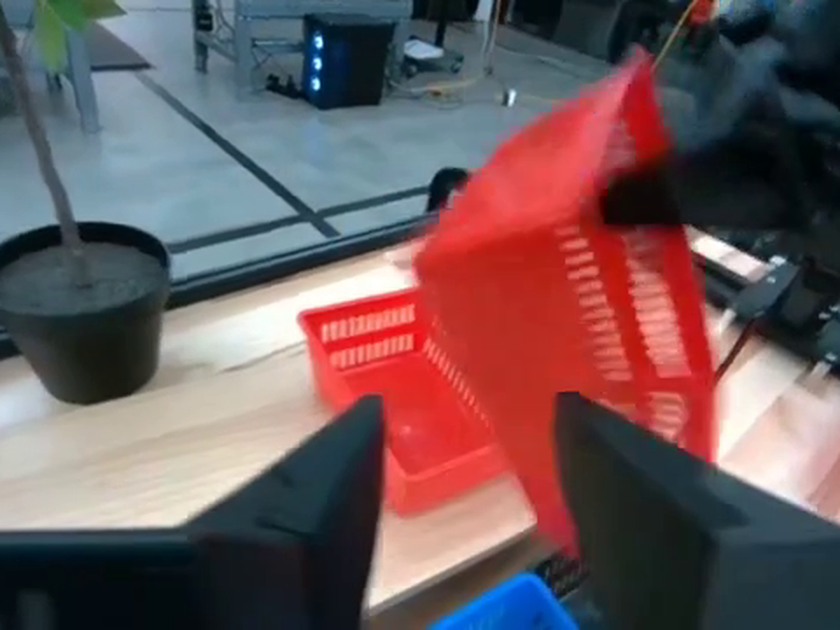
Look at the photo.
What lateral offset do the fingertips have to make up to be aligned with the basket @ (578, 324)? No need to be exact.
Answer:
0.03 m right
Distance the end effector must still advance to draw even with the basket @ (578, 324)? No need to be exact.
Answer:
about 0.03 m
